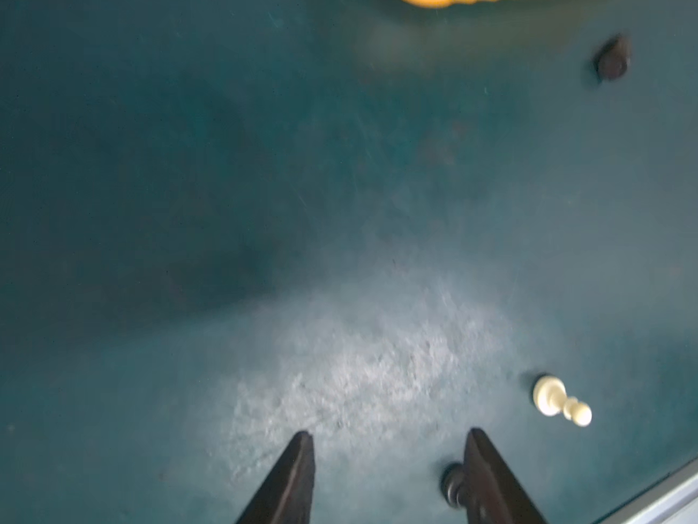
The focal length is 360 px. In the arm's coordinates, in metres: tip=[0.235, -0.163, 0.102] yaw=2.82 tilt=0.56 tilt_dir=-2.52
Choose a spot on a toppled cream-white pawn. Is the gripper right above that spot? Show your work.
Toppled cream-white pawn: pixel (550, 398)
Spot straight below the gripper: (326, 359)
Offset right in the image ≈ 0.132 m
Offset up in the image ≈ -0.034 m
Image right, in the arm's axes = (cos(yaw), sin(yaw)) = (cos(2.82), sin(2.82)) = (-0.949, 0.316)
Image up, in the arm's axes = (-sin(yaw), cos(yaw)) = (-0.316, -0.949)
Move = offset right · image right + offset up · image up = 0.132 · (-0.949, 0.316) + (-0.034) · (-0.316, -0.949) = (-0.115, 0.074) m
Goal = tip + move = (0.235, -0.163) + (-0.115, 0.074) = (0.120, -0.089) m
Distance to move = √((-0.115)² + 0.074²) = 0.137 m
Lined up (within 0.02 m)? 0.137 ≥ 0.02, so no
